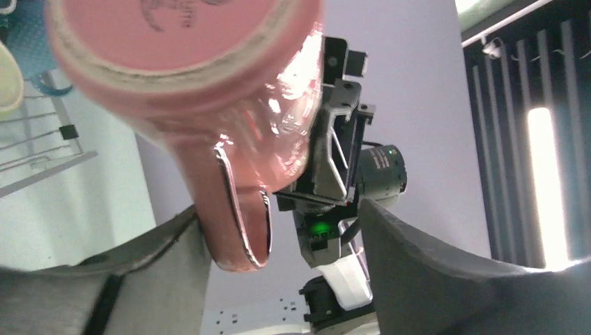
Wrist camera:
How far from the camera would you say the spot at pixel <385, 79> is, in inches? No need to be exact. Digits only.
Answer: 32
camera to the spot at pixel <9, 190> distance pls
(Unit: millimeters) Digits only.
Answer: 352
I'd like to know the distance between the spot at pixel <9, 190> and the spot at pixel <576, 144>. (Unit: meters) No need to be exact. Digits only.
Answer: 2.38
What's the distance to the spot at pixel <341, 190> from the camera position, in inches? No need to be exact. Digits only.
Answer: 8
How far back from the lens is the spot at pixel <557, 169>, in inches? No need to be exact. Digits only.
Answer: 71
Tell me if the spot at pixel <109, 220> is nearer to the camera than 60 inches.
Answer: yep
